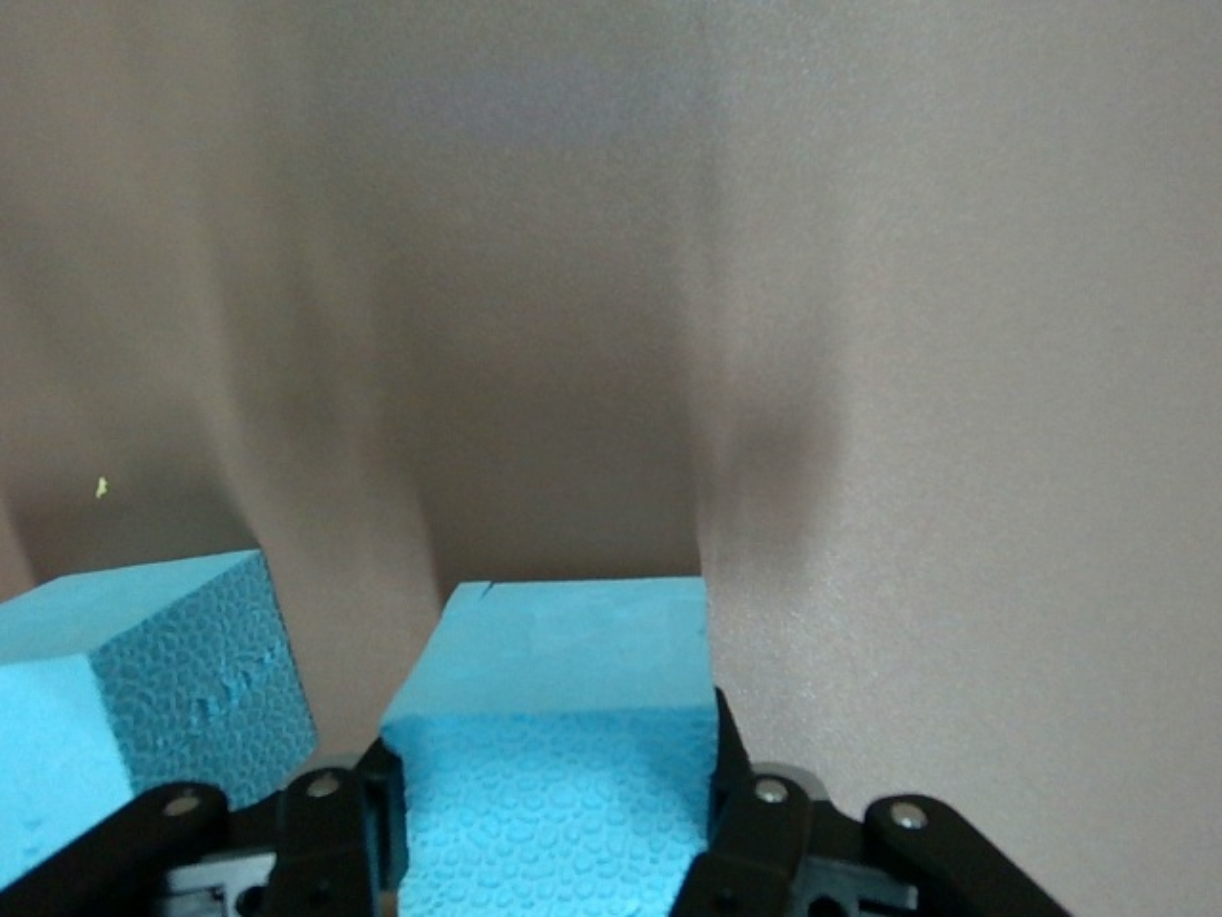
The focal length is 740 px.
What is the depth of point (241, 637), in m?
0.180
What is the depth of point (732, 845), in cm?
9.6
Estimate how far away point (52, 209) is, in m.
0.179
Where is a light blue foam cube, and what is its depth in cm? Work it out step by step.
Position in the image: (554, 736)
Opposite edges: (392, 747), (716, 747)
Size in pixels = 716 − 392 = 324 px
Real size ≈ 5.5 cm
Distance from the camera = focal length × real size ÷ size in pixels = 740 × 5.5 ÷ 324 = 12.6 cm
